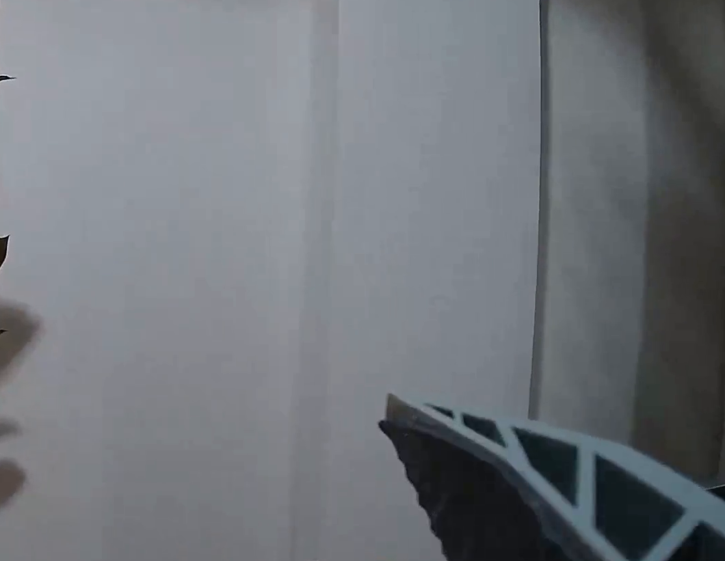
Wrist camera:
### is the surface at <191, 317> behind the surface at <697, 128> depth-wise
nope

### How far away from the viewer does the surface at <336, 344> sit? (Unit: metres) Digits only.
1.52

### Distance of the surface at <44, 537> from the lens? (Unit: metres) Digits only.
1.51

